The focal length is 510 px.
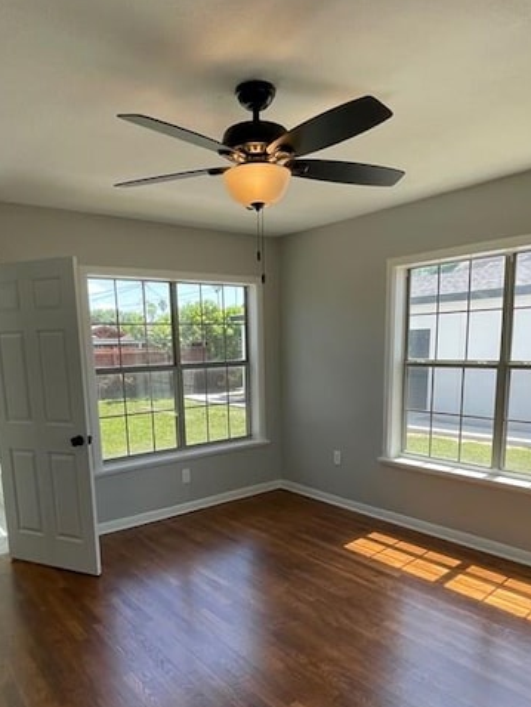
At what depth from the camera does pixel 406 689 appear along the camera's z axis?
207cm

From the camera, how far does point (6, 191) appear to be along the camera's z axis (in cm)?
353

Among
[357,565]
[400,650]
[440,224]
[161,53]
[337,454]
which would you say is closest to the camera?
[161,53]

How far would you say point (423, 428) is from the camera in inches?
163

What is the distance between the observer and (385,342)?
429 cm

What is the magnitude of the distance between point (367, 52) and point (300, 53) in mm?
240

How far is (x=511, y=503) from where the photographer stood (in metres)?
3.44

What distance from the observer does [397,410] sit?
4.28 meters

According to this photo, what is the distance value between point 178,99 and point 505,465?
121 inches

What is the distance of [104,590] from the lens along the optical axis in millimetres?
3056

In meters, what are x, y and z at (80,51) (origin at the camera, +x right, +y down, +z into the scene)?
(-0.65, -1.02, 1.97)

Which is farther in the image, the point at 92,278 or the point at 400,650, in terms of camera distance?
the point at 92,278

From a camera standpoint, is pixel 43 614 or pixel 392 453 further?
pixel 392 453

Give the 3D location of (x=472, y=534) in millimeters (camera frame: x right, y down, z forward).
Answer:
(1543, 1376, 3639)

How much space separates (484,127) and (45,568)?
3808 mm

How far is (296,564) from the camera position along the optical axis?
3406 mm

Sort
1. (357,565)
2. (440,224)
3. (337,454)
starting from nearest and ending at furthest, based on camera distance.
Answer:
(357,565) < (440,224) < (337,454)

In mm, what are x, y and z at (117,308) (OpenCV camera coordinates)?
(-1243, -326, 4355)

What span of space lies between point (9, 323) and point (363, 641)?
9.99ft

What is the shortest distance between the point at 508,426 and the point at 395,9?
107 inches

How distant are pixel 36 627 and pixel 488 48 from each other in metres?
3.40

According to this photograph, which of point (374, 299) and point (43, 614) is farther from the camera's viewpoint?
point (374, 299)

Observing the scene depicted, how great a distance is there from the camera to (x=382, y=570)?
10.8 ft
